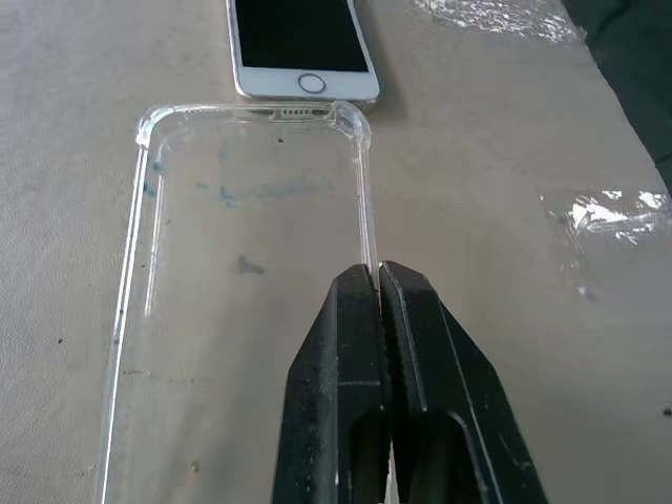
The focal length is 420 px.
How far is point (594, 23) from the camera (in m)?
0.231
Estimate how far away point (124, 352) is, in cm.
10.8
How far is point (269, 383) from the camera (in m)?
0.111
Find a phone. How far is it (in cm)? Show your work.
Pixel: (295, 47)
Endpoints: (232, 50), (366, 50)
Span in the image = 366 - 232 = 134 px
True span ~ 5.7 cm
Depth = focal length * true span / span in the image = 420 * 5.7 / 134 = 17.9 cm
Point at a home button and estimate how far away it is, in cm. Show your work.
Pixel: (311, 83)
Endpoints: (300, 77), (323, 89)
Span in the image = sqrt((323 - 300)**2 + (89 - 77)**2) = 26 px
True span ~ 1.0 cm
Depth = focal length * true span / span in the image = 420 * 1.0 / 26 = 16.2 cm
